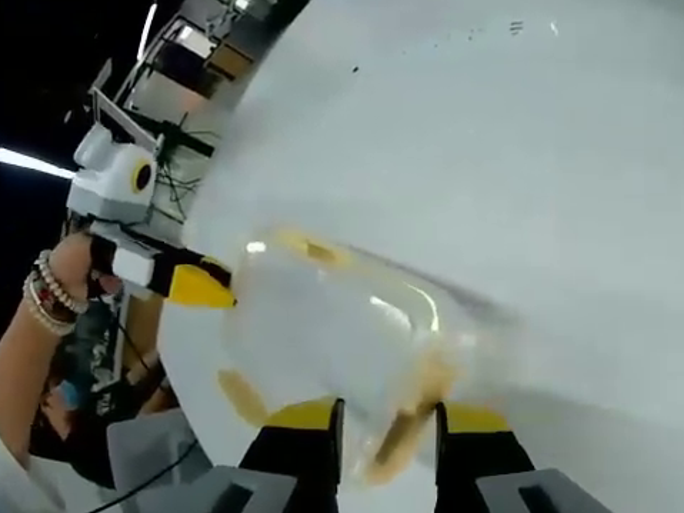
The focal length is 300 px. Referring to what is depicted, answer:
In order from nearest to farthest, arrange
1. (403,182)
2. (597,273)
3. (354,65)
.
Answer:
(597,273) → (403,182) → (354,65)

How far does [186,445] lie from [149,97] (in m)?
6.085

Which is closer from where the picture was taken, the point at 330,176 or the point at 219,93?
the point at 330,176

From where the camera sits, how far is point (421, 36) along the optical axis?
284 mm

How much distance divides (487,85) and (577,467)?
0.930 ft

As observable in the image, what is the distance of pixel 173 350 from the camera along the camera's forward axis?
1.774 ft

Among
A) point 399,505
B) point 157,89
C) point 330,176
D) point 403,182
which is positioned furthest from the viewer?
point 157,89

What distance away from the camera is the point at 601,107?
13.1 centimetres

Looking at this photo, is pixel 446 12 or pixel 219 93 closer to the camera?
pixel 446 12

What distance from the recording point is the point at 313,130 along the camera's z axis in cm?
36.6

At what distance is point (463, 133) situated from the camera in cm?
20.9

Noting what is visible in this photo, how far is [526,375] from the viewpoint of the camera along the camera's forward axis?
135 mm

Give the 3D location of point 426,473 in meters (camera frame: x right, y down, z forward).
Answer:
(0.050, 0.141, 0.154)

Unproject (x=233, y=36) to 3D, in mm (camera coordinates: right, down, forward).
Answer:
(-1917, -3593, 3775)

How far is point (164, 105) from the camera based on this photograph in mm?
4410

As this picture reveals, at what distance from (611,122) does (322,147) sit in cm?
29.2

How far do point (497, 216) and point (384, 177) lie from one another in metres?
0.109

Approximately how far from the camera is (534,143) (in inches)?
6.51

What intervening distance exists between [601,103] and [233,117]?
781mm

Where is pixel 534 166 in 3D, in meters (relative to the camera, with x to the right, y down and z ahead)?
(0.123, -0.061, 0.162)

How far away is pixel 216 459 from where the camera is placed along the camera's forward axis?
0.336 m

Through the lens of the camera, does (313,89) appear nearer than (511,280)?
No

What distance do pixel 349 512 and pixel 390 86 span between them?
1.339 ft
